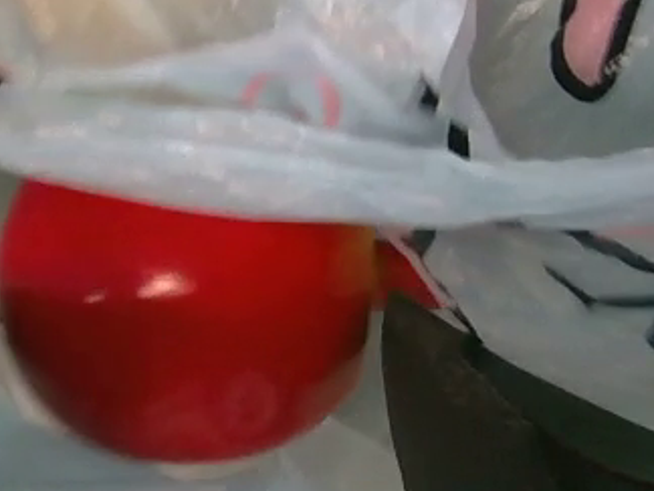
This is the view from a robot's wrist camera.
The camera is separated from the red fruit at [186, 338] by 12.4 cm.
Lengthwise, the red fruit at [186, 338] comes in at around 6.3 cm.
